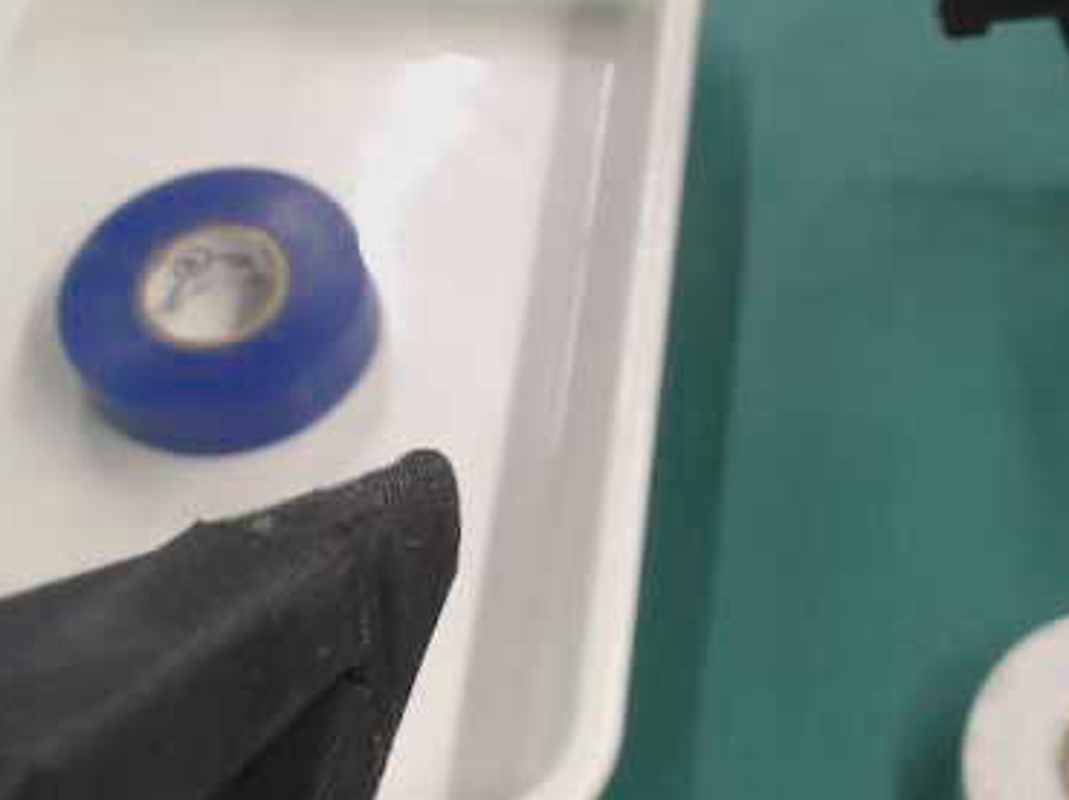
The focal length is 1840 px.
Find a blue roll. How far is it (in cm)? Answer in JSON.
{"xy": [218, 302], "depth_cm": 46.5}
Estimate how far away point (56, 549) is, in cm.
44.1
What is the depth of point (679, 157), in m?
0.455
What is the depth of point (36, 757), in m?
0.093
